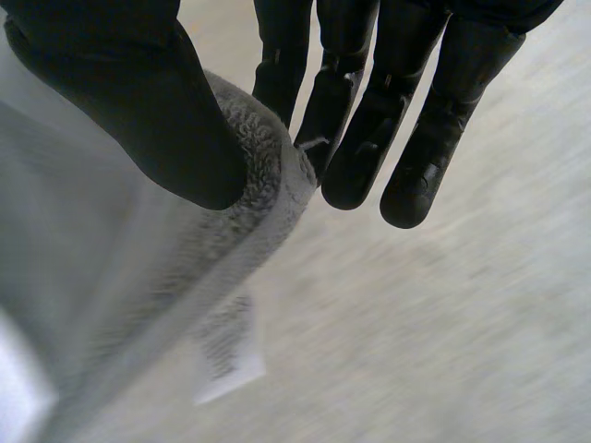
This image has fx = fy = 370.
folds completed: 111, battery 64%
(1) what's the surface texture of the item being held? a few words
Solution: fuzzy, looped terry pile
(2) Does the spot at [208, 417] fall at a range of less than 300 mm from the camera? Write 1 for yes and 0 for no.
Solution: 0
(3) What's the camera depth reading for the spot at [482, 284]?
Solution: ~536 mm
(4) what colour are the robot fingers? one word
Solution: Black
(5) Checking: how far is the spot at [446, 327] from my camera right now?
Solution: ~519 mm
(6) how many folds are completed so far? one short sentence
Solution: 111 folds have been completed.
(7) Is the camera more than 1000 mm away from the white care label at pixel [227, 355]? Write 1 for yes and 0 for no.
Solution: 0
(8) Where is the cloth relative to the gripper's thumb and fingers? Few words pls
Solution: pinched between them
